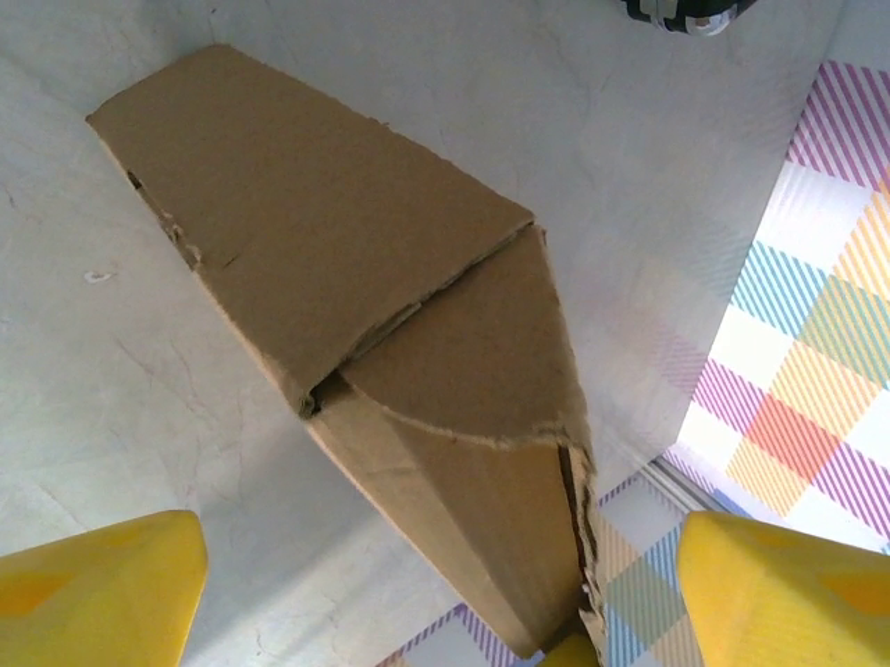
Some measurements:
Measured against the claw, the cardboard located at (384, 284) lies left.
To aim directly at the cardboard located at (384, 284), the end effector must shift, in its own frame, up.
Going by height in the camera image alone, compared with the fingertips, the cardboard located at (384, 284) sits higher.
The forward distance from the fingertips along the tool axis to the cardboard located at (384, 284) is 2.9 centimetres.
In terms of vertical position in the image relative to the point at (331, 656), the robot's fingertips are further up.
